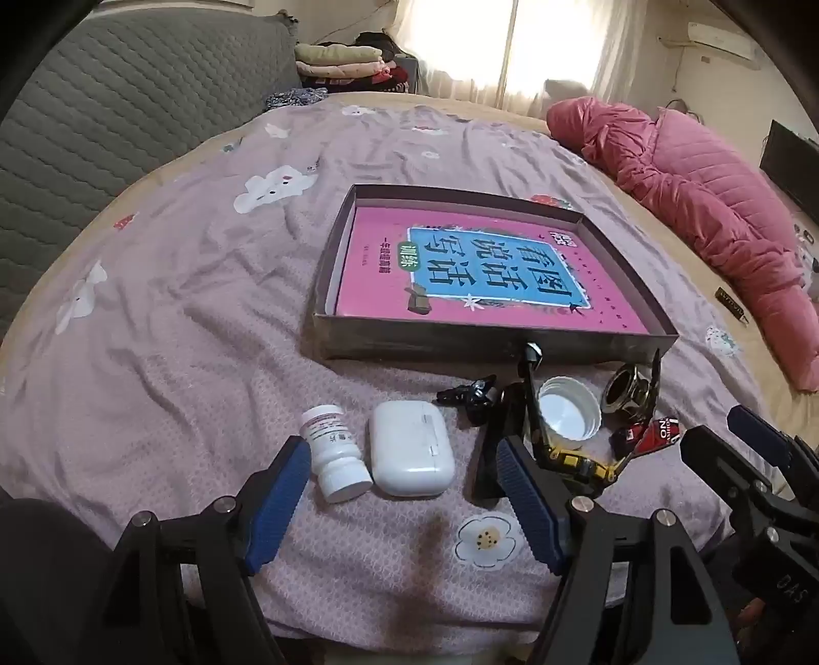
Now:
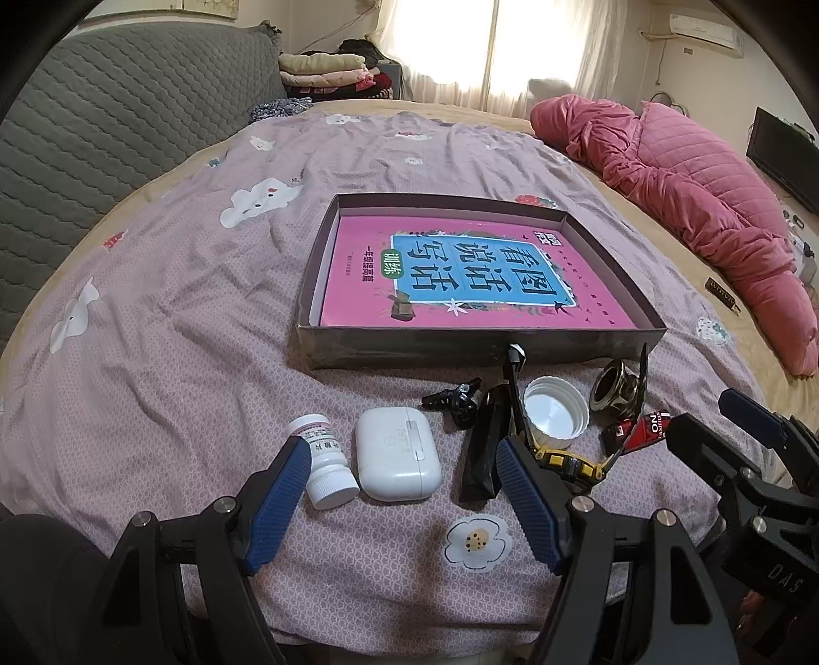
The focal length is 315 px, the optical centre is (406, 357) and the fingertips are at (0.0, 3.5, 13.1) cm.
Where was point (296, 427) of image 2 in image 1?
[309, 418]
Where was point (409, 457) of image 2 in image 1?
[423, 452]
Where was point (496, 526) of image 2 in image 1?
[508, 524]
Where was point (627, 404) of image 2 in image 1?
[638, 409]
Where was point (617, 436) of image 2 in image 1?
[627, 439]
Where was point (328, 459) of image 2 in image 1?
[342, 451]
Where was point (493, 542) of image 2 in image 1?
[504, 540]
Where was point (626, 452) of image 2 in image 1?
[636, 456]
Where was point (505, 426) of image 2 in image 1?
[519, 424]
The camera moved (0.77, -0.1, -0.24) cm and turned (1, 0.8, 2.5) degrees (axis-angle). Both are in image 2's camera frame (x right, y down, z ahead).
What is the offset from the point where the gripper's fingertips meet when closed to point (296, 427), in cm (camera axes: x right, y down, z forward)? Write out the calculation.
Same point in image 1: (309, 418)
Lens distortion: too large to triangulate
Estimated depth ≈ 15.6 cm
Right of the camera ≈ -5.8 cm
Down from the camera ≈ 3.7 cm
From the fingertips = (right, down, depth) − fingertips = (-5.8, 3.7, 15.6) − (0.0, 3.5, 13.1) = (-5.8, 0.2, 2.5) cm
Is that point where the fingertips would close? no
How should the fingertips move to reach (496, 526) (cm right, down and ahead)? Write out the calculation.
Same point in image 1: (508, 524)
Lens distortion: too large to triangulate
Estimated depth ≈ 14.5 cm
Right of the camera ≈ 4.8 cm
Down from the camera ≈ 9.0 cm
From the fingertips = (right, down, depth) − fingertips = (4.8, 9.0, 14.5) − (0.0, 3.5, 13.1) = (4.8, 5.5, 1.4) cm
Is that point where the fingertips would close? no
